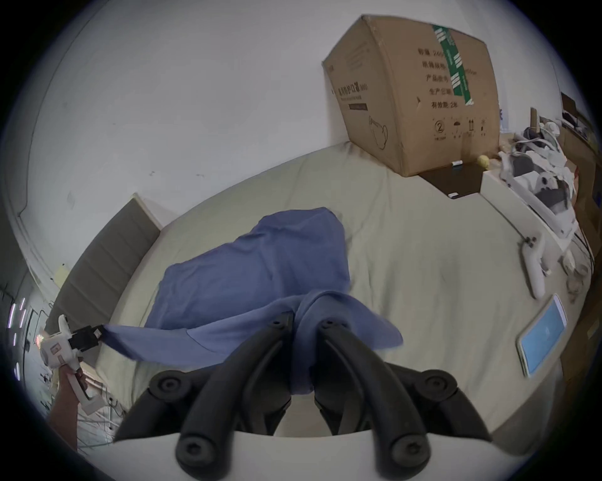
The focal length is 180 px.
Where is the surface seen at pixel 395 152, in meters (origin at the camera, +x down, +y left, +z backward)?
(-0.275, -0.293, -0.460)

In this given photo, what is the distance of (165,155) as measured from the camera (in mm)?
844

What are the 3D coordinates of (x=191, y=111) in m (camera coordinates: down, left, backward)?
(-0.744, 0.631, -0.717)

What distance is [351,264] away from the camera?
0.316 meters

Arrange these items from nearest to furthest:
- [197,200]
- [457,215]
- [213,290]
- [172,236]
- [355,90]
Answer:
[457,215] < [213,290] < [355,90] < [172,236] < [197,200]

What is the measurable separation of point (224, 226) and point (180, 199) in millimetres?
744

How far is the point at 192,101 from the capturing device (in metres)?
0.678

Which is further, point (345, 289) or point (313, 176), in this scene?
point (313, 176)

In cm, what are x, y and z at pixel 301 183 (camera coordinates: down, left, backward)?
(-21.8, -0.3, -65.1)

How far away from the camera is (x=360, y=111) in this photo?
0.566 metres

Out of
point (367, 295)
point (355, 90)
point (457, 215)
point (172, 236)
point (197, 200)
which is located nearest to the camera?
point (367, 295)

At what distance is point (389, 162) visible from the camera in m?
0.527

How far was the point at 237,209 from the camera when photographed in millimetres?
702

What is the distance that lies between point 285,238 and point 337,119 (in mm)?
843

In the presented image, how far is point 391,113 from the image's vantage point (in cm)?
36.8

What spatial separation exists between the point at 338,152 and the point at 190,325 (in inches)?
35.27

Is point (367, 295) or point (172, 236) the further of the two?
point (172, 236)

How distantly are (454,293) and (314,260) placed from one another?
257 mm

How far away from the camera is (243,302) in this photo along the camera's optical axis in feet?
1.083

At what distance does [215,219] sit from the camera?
723 mm

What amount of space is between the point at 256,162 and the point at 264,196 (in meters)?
0.424

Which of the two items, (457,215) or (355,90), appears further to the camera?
(355,90)
